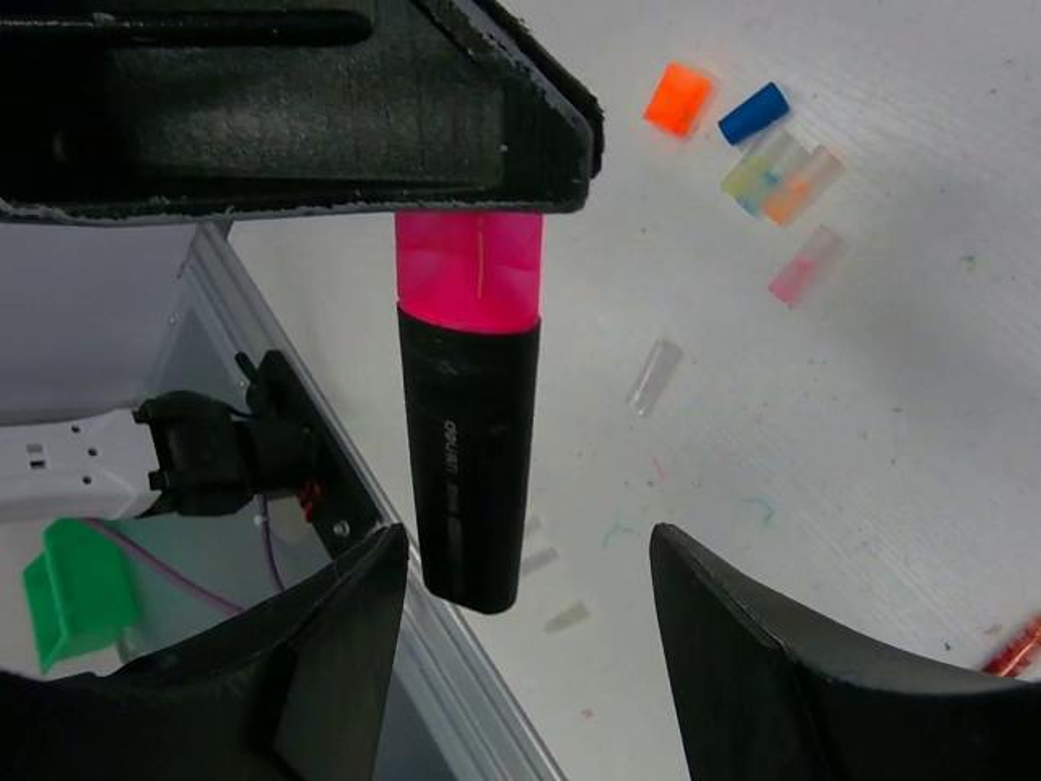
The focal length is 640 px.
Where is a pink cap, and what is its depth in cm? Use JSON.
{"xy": [467, 269], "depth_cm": 10.3}
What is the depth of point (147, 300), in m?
0.70
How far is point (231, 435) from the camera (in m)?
0.48
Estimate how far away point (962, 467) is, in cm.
27.6
